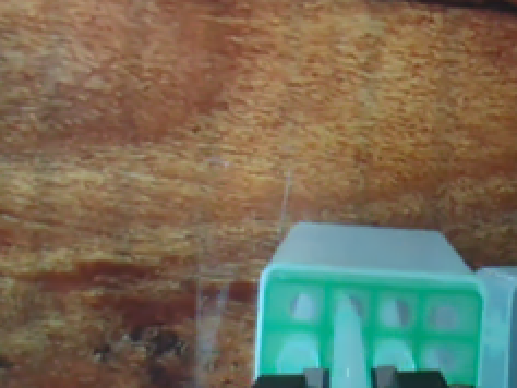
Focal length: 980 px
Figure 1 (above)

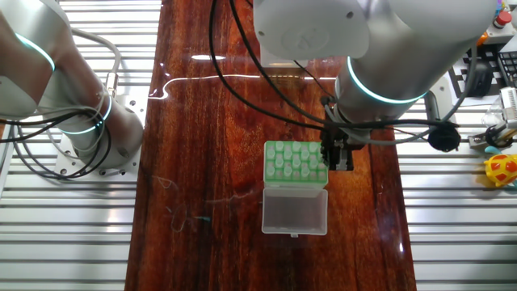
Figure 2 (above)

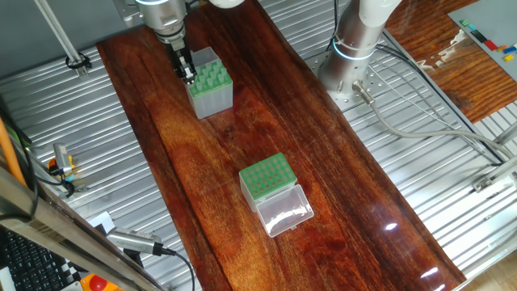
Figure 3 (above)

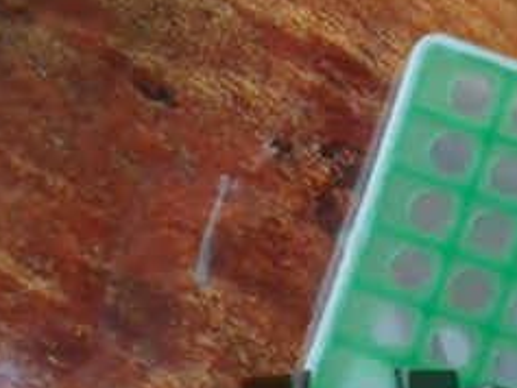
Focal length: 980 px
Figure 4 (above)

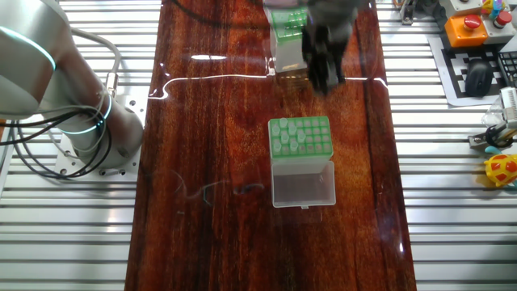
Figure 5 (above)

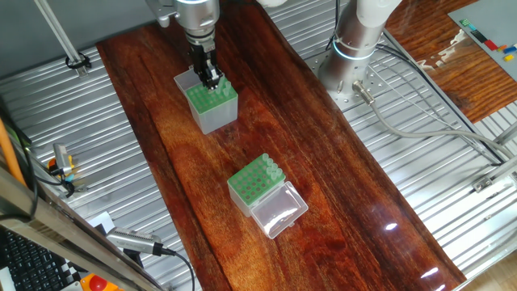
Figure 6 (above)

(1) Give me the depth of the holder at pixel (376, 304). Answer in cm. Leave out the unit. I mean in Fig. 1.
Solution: 37.5
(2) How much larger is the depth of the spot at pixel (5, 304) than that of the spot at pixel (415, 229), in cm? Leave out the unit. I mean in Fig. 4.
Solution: 14.8
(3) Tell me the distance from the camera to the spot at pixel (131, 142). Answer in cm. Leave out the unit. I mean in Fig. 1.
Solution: 51.1
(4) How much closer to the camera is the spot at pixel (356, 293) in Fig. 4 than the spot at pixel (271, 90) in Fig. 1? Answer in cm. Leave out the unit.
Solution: 22.9
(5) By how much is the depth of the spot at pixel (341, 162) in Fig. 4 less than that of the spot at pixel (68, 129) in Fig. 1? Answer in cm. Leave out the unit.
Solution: 11.2
